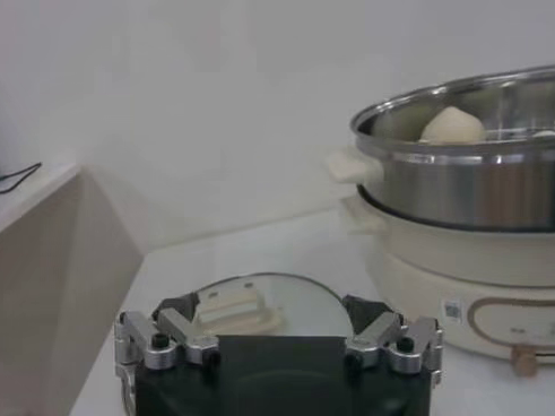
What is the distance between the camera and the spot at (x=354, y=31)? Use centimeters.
61.5 centimetres
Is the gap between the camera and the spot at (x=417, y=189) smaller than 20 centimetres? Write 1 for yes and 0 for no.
0
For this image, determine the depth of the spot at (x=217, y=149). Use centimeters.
67.5 centimetres
